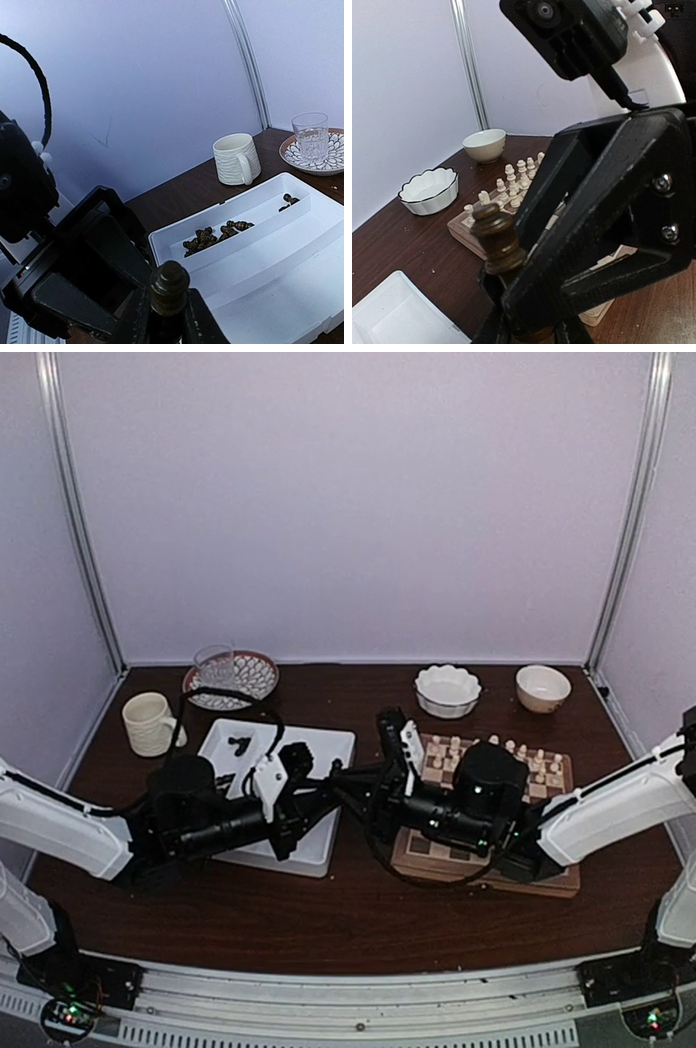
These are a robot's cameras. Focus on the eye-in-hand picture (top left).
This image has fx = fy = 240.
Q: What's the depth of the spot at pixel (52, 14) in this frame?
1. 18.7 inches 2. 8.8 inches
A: 1. 18.7 inches
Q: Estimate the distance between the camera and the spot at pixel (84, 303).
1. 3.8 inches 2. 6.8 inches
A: 1. 3.8 inches
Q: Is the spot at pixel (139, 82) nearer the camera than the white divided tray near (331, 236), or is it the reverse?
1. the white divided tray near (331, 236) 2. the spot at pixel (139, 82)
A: 1. the white divided tray near (331, 236)
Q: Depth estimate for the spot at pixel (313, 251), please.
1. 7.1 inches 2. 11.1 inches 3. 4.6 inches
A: 2. 11.1 inches
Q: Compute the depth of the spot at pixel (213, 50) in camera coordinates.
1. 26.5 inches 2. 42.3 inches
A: 1. 26.5 inches
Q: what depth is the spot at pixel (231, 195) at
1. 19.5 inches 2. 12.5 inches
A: 1. 19.5 inches
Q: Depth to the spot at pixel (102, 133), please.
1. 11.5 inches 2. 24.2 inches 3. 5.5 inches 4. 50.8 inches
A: 2. 24.2 inches
